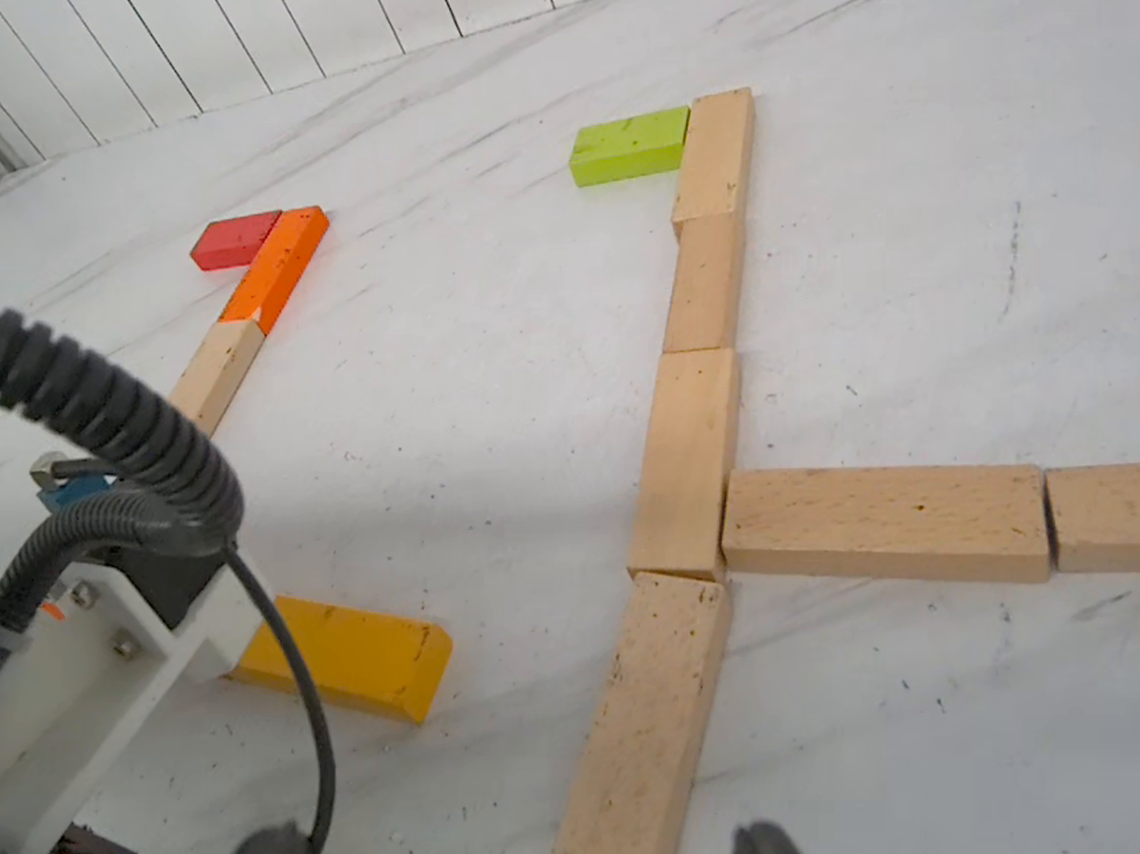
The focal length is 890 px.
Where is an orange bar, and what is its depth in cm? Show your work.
Position in the image: (296, 237)
Opposite edges: (248, 319), (311, 207)
Apparent size = sqrt((311 - 248)**2 + (319 - 207)**2) = 129 px
Actual size ~ 7.8 cm
Depth = focal length * actual size / apparent size = 890 * 7.8 / 129 = 53.8 cm
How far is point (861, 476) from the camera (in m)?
0.28
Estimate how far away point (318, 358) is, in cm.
45.5
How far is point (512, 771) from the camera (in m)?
0.28
